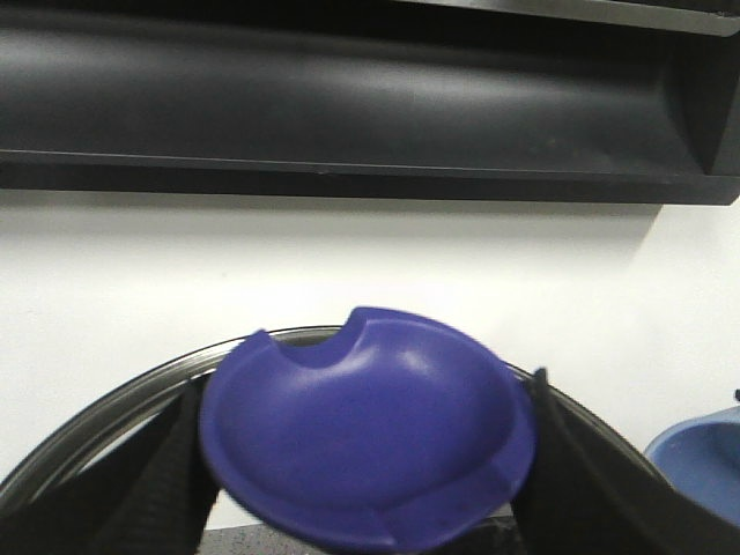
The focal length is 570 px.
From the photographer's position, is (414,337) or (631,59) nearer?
(414,337)

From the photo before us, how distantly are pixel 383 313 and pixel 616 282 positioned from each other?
429 millimetres

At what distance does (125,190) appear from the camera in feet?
1.094

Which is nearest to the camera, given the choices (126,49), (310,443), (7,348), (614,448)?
(614,448)

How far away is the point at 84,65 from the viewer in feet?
1.097

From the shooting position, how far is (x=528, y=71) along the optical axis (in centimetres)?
40.7

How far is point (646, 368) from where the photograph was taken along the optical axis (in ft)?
1.752

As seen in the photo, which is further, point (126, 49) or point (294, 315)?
point (294, 315)

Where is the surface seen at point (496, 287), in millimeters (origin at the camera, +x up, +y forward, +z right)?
(-28, 480, 106)

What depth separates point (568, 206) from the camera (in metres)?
0.475

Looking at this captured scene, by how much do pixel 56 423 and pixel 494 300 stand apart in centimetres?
35.3

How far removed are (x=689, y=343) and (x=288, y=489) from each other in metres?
0.537

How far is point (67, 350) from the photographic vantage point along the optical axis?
0.413 meters

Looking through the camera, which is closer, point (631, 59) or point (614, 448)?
point (614, 448)

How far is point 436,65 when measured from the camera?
390 mm

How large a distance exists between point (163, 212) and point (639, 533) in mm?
385

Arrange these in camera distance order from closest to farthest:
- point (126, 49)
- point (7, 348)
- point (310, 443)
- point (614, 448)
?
point (614, 448) < point (310, 443) < point (126, 49) < point (7, 348)

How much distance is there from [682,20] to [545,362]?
28.7 cm

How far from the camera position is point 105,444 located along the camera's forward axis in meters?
0.195

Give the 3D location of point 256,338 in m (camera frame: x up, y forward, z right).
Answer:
(-0.018, 0.122, -0.025)

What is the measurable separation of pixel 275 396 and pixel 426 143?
291 millimetres

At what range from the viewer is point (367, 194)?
1.212 feet

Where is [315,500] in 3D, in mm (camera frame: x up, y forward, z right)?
(-43, 100, -10)
